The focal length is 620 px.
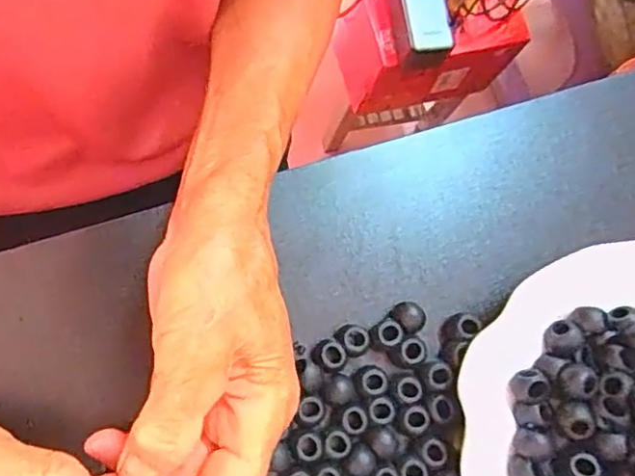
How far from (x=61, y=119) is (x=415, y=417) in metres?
0.243

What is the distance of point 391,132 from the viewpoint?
4.034 feet

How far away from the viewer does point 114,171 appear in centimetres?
39.6

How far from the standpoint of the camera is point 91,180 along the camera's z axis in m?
0.400

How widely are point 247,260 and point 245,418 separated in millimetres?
58

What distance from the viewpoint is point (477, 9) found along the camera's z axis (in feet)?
2.735

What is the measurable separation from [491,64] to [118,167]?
67.5 centimetres

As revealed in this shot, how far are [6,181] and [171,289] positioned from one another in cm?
21.4

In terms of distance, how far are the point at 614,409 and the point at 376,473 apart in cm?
10.5

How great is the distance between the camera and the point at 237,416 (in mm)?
227

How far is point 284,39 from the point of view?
1.045ft

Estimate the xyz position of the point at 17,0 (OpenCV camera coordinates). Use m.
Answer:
(-0.128, -0.100, 0.251)

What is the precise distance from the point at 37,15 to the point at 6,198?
0.545 ft

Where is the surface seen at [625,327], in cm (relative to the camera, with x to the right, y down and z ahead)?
(14.0, 4.2, 31.2)

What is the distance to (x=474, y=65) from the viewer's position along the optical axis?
0.930 m

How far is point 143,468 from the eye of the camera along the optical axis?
211 millimetres

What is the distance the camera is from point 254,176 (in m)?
0.260

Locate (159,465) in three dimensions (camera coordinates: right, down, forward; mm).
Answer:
(-56, 80, 210)
